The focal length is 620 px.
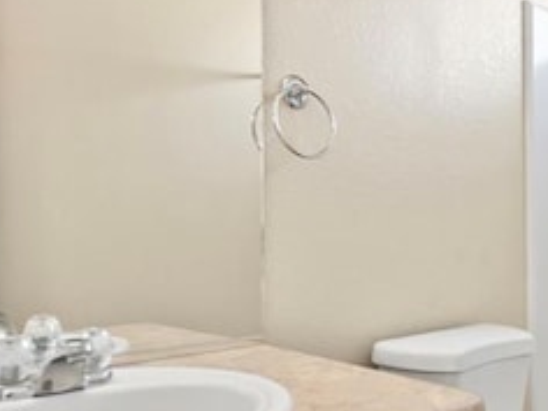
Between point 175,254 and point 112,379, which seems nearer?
point 112,379

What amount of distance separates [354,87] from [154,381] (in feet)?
2.79

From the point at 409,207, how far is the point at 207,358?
71 centimetres

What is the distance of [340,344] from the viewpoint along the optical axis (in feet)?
4.75

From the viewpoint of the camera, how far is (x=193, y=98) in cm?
127

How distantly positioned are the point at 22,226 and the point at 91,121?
0.67ft

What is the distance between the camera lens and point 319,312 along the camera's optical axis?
142 cm

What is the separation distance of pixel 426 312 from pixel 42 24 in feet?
3.46

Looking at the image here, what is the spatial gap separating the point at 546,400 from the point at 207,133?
133 centimetres

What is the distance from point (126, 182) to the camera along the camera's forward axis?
119 centimetres

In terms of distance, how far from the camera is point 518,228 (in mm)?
1834

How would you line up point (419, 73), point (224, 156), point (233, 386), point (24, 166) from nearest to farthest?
point (233, 386) < point (24, 166) < point (224, 156) < point (419, 73)

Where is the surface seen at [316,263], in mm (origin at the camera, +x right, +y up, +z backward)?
(108, -134, -1429)

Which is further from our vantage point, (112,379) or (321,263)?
(321,263)

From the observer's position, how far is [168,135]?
1247 mm

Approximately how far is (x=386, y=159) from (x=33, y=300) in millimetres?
837

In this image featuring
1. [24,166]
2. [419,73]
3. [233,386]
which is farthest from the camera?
[419,73]

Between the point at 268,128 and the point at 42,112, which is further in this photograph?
the point at 268,128

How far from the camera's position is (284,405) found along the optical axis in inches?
30.3

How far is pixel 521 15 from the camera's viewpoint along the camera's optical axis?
1891 millimetres

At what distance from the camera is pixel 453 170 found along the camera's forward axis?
1682 millimetres

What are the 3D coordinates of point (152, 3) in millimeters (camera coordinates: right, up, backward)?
(-197, 361, -1235)

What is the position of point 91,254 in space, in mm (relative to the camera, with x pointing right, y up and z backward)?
(-282, -85, -1145)
